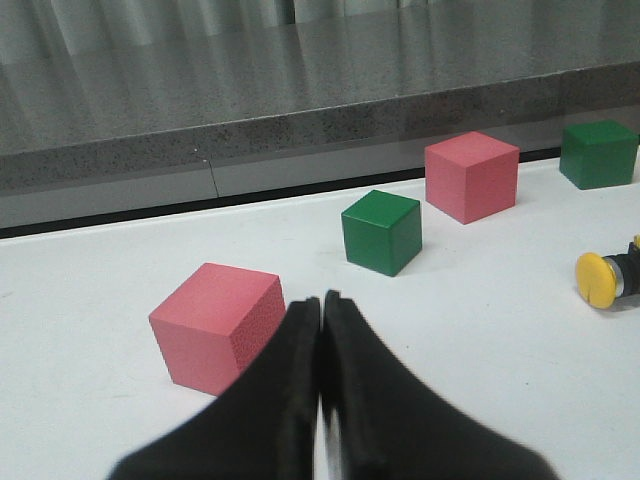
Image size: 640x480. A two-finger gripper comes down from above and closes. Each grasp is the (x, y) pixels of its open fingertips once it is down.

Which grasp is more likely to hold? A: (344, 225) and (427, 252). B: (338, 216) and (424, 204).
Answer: A

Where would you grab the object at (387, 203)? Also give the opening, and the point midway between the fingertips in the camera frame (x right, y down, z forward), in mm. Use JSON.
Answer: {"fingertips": [[336, 241], [431, 235]], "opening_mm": 81, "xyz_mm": [53, 18, 418]}

